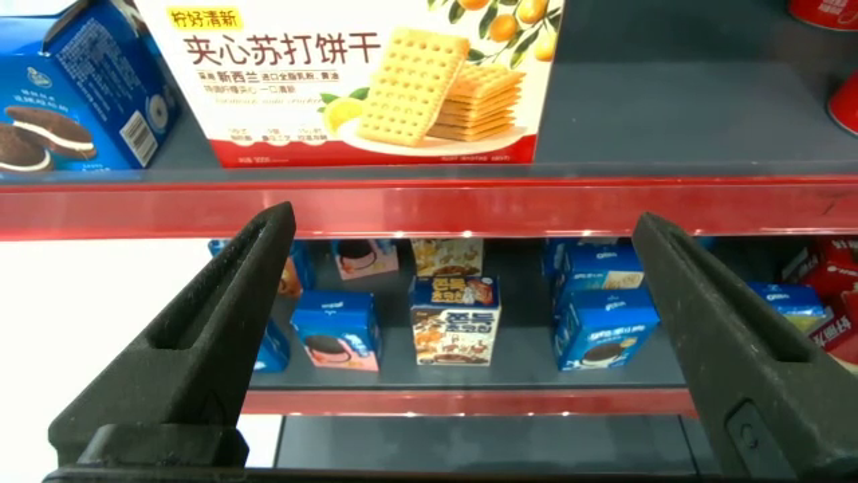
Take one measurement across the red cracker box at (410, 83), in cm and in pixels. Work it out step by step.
Physical size ≈ 20.3 cm
Opposite edges: (178, 83), (547, 83)
Apparent size = 547 − 178 = 369 px
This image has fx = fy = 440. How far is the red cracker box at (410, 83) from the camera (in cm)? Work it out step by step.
Depth = focal length × physical size / apparent size = 440 × 20.3 / 369 = 24.2 cm
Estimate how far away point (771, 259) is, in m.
0.741
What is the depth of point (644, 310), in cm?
53.4
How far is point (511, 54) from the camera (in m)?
0.227
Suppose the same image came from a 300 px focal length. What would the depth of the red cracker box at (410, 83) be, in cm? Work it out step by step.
Depth = focal length × physical size / apparent size = 300 × 20.3 / 369 = 16.5 cm
